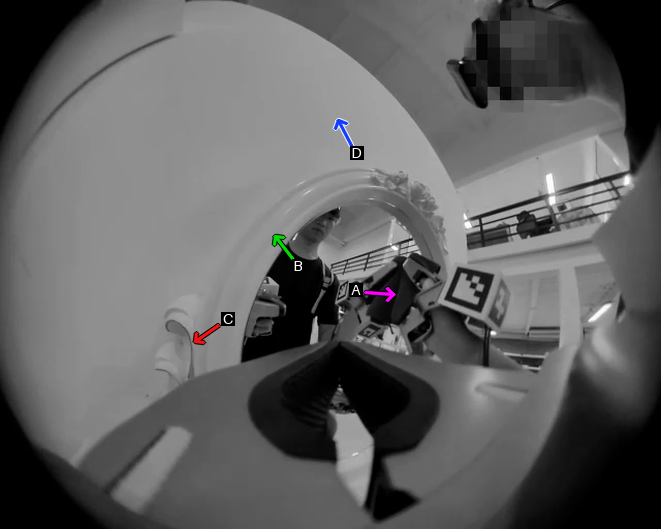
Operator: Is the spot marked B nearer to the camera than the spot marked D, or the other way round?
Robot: the spot marked B
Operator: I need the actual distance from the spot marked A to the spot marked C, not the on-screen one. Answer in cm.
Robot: 32.5cm
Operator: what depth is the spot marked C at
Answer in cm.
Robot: 12.1cm
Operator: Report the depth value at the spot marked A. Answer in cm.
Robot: 30.8cm
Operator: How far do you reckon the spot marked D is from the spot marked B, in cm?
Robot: 35.8cm
